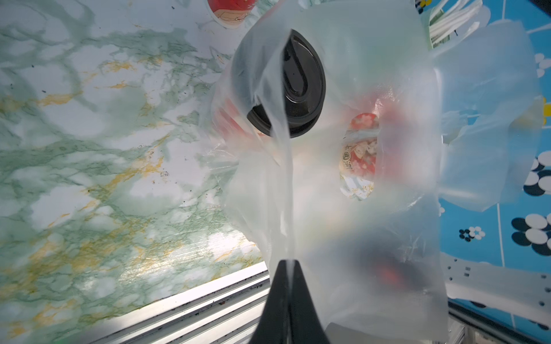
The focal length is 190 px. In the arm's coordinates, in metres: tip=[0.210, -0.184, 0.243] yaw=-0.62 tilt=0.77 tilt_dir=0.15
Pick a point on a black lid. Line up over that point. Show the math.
Black lid: at (299, 106)
Going straight down, the gripper lands at: (195, 204)
Gap right in the image ≈ 0.050 m
Gap up in the image ≈ 0.097 m
Image right, in the arm's axes = (cos(yaw), sin(yaw)) = (cos(-0.62), sin(-0.62)) = (0.814, -0.581)
Image up, in the arm's axes = (-sin(yaw), cos(yaw)) = (0.581, 0.814)
Move = gap right · image right + gap up · image up = 0.050 · (0.814, -0.581) + 0.097 · (0.581, 0.814) = (0.097, 0.050) m
Target = tip + move = (0.210, -0.184) + (0.097, 0.050) = (0.307, -0.134) m
Distance to move = √(0.097² + 0.050²) = 0.109 m
Lined up already (within 0.02 m)? 0.109 ≥ 0.02, so no
